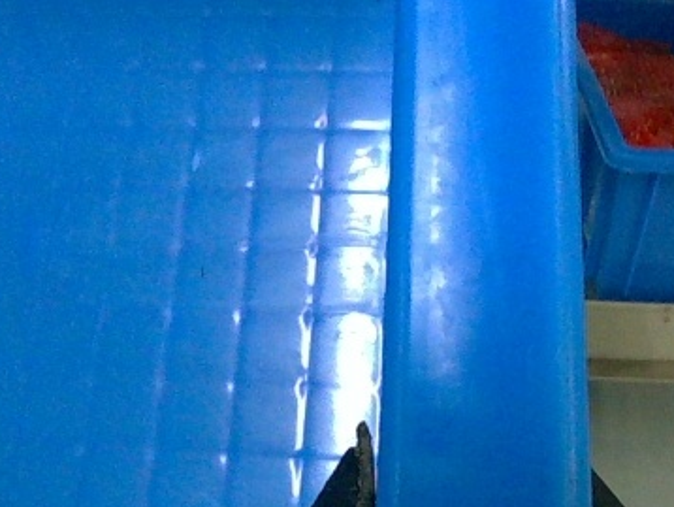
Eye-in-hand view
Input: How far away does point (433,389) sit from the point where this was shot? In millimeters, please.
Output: Somewhere near 66 mm.
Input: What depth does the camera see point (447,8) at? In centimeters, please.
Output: Roughly 7.8 cm from the viewpoint.
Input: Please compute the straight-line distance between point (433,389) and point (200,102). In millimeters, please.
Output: Around 211 mm, point to point.
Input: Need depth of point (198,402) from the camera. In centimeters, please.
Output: 22.5 cm from the camera.
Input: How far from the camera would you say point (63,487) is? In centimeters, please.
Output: Roughly 22.0 cm from the viewpoint.
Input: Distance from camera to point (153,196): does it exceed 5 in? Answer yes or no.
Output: Yes
